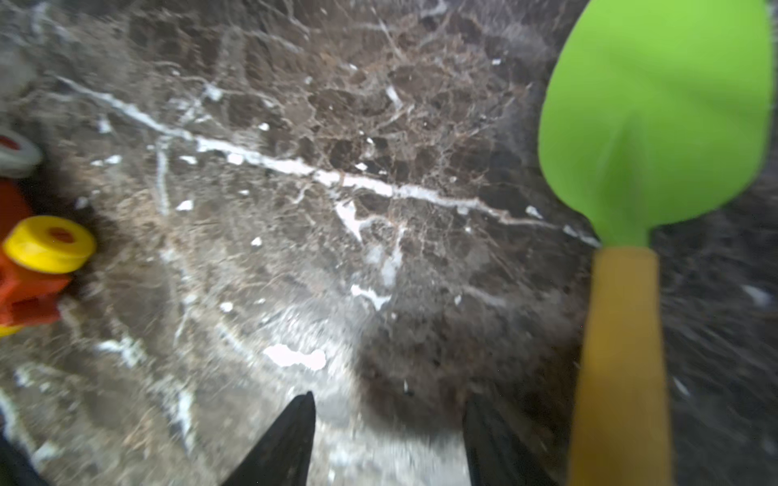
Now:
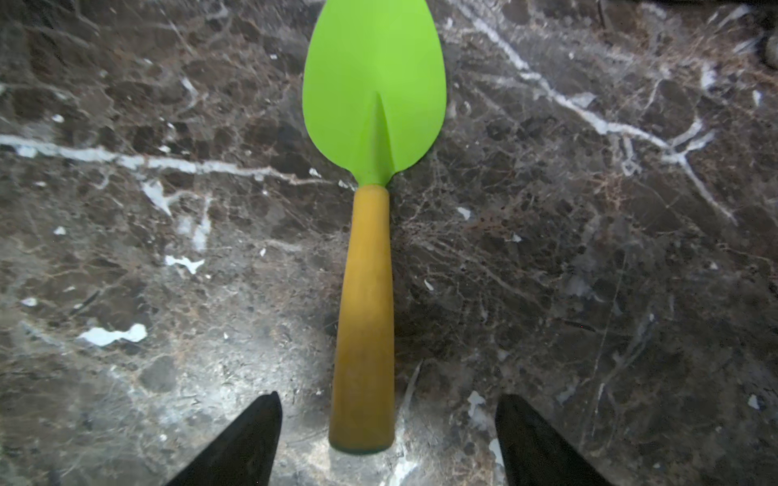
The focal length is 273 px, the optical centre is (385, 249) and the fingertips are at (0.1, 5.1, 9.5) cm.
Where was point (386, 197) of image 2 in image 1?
[657, 266]
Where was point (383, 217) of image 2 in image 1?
[655, 295]
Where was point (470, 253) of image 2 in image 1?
[758, 355]
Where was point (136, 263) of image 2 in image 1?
[322, 287]
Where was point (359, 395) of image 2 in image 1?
out of view
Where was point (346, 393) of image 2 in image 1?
out of view
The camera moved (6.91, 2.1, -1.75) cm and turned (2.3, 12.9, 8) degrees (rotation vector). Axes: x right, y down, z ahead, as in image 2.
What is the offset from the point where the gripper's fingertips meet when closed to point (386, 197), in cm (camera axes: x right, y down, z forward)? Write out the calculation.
In image 1: (657, 266)
Lens distortion: small
With the camera's turn undone = (657, 266) rotated by (-2.3, -12.9, -8) degrees = (556, 245)
Parallax in x = 556 - 386 = 170 px
Pixels from centre = 556 - 385 = 171 px
Depth = (focal length * move right - pixels from centre * move ahead) / parallax = (273 * 6.91 - 171 * (-1.75)) / 170 = (1886.43 - (-299.25)) / 170 = 2185.68 / 170 = 12.9 cm
Right of the camera ≈ 0.1 cm
Down from the camera ≈ -2.3 cm
From the fingertips = (right, down, depth) - fingertips = (0.1, -2.3, 12.9) - (0.1, 5.1, 9.5) = (0.0, -7.4, 3.4) cm
If I closed now, would that point be between the fingertips? no
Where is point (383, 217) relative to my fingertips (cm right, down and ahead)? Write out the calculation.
In image 1: (655, 295)
Lens distortion: small
With the camera's turn undone = (655, 295) rotated by (-2.3, -12.9, -8) degrees = (559, 270)
Parallax in x = 559 - 383 = 176 px
Pixels from centre = 559 - 385 = 174 px
Depth = (focal length * move right - pixels from centre * move ahead) / parallax = (273 * 6.91 - 174 * (-1.75)) / 176 = (1886.43 - (-304.5)) / 176 = 2190.93 / 176 = 12.4 cm
Right of the camera = (x - centre x) * depth / focal length = (383 - 385) * 12.4 / 273 = -0.1 cm
Down from the camera = (y - centre y) * depth / focal length = (217 - 249) * 12.4 / 273 = -1.5 cm
From the fingertips = (right, down, depth) - fingertips = (-0.1, -1.5, 12.4) - (0.1, 5.1, 9.5) = (-0.2, -6.6, 2.9) cm
If I closed now, would that point be between the fingertips? no
